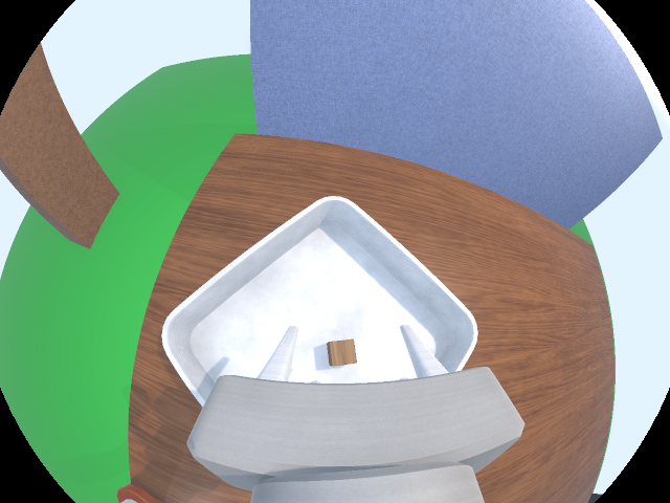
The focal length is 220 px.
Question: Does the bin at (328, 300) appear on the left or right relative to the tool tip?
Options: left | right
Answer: left

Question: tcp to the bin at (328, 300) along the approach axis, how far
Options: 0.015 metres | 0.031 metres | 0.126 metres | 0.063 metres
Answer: 0.126 metres

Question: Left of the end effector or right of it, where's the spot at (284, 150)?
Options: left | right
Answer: left

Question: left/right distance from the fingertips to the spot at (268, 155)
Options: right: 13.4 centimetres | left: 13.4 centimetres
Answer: left: 13.4 centimetres

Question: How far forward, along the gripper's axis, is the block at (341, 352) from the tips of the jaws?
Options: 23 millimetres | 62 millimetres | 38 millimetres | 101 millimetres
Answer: 62 millimetres

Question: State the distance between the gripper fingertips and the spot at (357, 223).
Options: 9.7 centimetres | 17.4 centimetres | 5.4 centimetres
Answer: 17.4 centimetres

